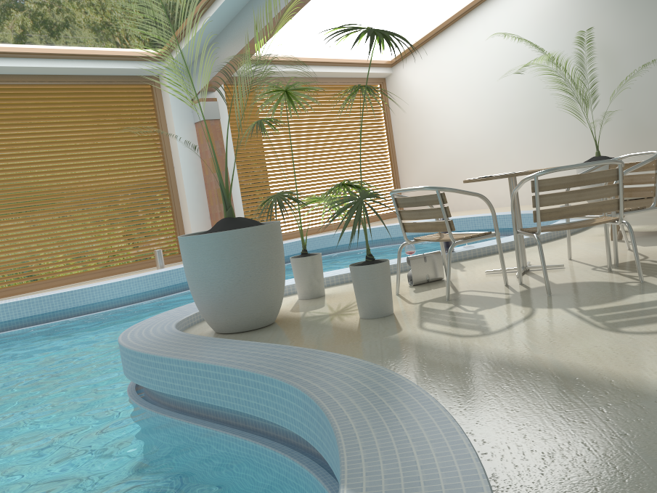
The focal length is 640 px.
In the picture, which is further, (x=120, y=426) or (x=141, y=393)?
(x=141, y=393)

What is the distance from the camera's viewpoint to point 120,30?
18988 mm

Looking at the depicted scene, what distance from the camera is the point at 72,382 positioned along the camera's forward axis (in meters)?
4.47

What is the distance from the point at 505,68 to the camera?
11.7 meters

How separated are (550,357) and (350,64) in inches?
430

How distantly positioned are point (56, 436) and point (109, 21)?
58.7 feet

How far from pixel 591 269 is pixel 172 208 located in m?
7.45

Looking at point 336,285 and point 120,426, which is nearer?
point 120,426

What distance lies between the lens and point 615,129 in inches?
409

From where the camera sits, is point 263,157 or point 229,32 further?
point 263,157

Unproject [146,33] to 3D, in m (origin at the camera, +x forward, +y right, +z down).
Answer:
(3.78, -1.07, -1.26)

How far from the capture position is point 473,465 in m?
1.57

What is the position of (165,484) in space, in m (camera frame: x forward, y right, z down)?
(2.55, -0.64, 0.94)

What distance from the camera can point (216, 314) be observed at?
395 cm

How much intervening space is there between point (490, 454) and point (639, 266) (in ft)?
7.95

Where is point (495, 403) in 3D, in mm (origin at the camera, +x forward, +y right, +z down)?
(2179, 564, 530)

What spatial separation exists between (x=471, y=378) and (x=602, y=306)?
120 cm

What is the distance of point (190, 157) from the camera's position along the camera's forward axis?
10.4 m

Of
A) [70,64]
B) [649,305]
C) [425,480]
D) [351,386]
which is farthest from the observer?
[70,64]

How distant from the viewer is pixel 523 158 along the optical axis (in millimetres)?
11707

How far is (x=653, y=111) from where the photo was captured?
32.5 ft

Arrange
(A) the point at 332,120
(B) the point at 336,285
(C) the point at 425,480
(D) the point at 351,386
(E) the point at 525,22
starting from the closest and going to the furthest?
(C) the point at 425,480 → (D) the point at 351,386 → (B) the point at 336,285 → (E) the point at 525,22 → (A) the point at 332,120

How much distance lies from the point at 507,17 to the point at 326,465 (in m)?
10.7
